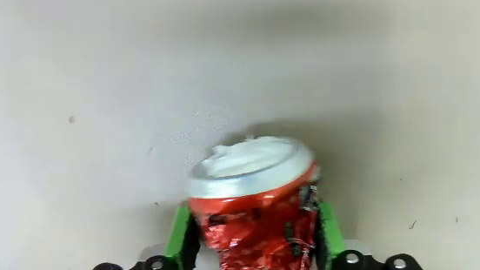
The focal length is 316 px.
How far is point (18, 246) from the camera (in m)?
0.162
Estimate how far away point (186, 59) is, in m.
0.144
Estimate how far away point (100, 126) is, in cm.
14.9
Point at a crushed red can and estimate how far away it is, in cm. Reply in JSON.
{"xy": [249, 185], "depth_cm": 11.5}
